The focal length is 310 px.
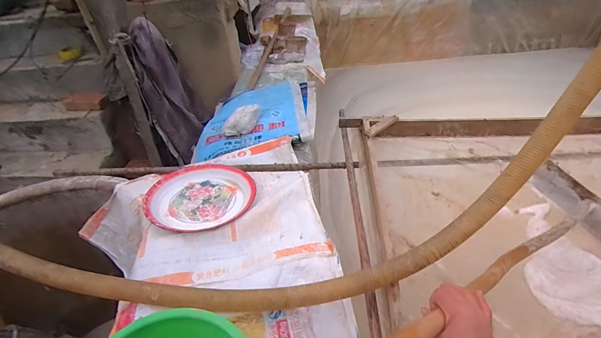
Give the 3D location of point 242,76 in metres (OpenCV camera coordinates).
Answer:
(-0.359, -0.566, 1.903)

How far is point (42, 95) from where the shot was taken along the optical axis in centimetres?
200.9

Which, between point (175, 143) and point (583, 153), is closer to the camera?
point (583, 153)

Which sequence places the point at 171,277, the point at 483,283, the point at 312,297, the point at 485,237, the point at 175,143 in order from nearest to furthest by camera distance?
the point at 483,283 < the point at 312,297 < the point at 171,277 < the point at 485,237 < the point at 175,143

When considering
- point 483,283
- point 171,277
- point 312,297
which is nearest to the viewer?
point 483,283

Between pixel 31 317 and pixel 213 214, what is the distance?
1.021m

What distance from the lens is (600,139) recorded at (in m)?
1.272

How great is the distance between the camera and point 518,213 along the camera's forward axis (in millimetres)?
1104

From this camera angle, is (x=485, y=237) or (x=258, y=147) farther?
(x=258, y=147)

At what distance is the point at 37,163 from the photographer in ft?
5.849

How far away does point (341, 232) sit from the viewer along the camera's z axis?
1.617 m

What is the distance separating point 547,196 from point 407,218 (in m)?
0.572

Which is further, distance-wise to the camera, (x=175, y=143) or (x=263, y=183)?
(x=175, y=143)

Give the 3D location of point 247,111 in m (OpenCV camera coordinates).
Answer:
(-0.265, -0.287, 1.539)

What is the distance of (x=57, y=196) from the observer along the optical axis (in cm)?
130.9

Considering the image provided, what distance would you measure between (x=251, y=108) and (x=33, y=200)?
100.0 centimetres

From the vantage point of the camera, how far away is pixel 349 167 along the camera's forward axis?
3.885ft

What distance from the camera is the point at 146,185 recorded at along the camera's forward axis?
123.3 centimetres

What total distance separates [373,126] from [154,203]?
861mm

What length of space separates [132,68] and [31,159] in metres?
0.823

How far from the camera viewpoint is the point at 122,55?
1.593m

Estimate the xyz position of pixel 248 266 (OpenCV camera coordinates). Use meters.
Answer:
(-0.152, 0.284, 0.902)

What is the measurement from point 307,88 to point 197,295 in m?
1.181
